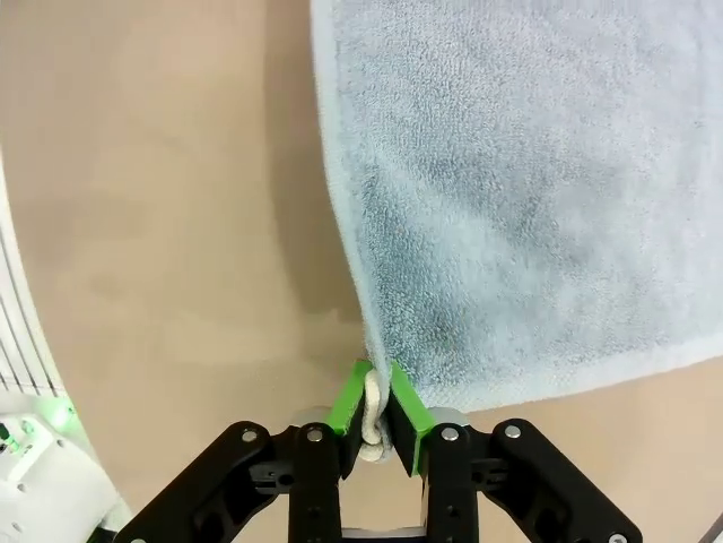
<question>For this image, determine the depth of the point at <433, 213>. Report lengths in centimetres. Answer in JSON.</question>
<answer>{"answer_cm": 14.3}</answer>
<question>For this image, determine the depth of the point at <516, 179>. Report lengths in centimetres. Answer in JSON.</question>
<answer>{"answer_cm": 14.1}</answer>
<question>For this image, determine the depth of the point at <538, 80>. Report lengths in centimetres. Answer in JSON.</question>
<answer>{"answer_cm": 12.7}</answer>
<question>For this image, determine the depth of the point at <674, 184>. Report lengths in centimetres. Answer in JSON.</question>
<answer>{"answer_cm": 14.2}</answer>
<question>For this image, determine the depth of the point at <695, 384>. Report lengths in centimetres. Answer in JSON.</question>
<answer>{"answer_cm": 19.0}</answer>
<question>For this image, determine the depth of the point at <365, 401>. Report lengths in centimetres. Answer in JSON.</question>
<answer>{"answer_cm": 13.2}</answer>
